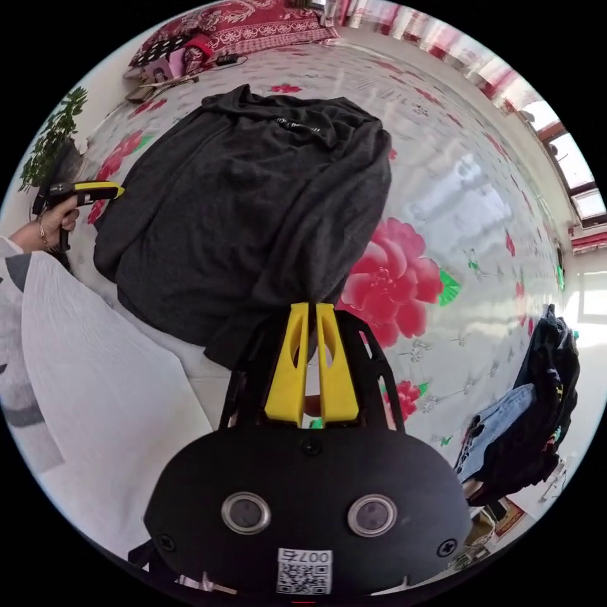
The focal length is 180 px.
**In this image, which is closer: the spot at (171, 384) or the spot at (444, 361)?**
The spot at (171, 384) is nearer the lens.

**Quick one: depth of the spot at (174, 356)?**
I'd say 0.226 m.

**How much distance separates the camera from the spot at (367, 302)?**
The depth is 0.253 m.

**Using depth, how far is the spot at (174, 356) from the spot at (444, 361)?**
It's about 0.470 m.

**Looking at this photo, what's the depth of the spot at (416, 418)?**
Roughly 0.257 m from the viewpoint.

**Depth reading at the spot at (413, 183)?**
About 0.268 m from the camera.

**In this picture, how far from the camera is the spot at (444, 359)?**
Roughly 0.262 m.

